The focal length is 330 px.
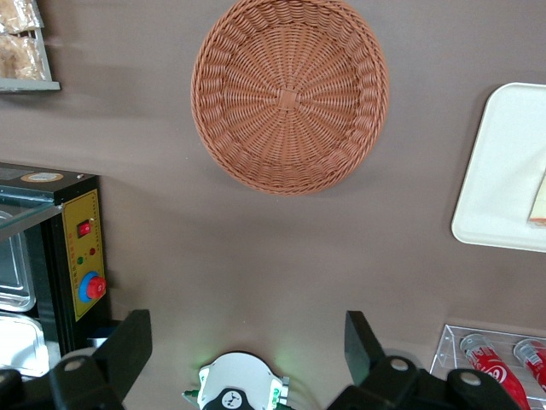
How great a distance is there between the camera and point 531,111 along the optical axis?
50.6 centimetres

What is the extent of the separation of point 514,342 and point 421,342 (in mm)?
170

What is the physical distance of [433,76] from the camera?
0.506 meters

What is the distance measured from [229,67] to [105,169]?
11.92 inches

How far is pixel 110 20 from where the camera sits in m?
0.531

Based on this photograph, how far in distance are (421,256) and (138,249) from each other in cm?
54.8

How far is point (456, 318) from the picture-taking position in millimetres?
642

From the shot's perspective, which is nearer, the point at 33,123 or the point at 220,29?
the point at 220,29

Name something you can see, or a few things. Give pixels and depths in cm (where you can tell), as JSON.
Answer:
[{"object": "sandwich", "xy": [537, 203]}, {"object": "tray", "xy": [499, 179], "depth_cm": 54.4}, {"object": "basket", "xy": [290, 94], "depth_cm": 53.2}]

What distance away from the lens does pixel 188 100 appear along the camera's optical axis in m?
0.558

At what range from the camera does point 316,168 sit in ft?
1.817

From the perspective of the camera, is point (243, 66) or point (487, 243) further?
point (487, 243)

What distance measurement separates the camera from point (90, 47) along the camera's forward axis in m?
0.547

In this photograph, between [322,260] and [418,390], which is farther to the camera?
[322,260]

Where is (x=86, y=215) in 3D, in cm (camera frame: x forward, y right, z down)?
(59.1, -33.9, 1.1)

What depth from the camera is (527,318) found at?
0.626 metres

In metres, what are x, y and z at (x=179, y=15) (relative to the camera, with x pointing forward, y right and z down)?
(0.517, -0.150, -0.304)

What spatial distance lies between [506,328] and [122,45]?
866 mm
